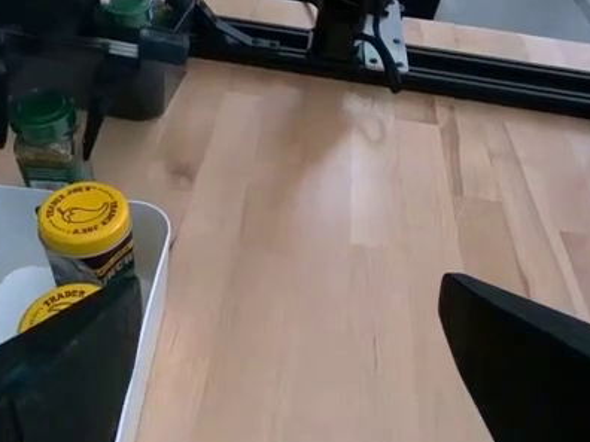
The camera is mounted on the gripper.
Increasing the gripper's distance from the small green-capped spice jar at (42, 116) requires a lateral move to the right.
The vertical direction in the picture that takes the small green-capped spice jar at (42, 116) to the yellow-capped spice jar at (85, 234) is down.
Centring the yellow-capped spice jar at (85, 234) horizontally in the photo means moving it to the right.
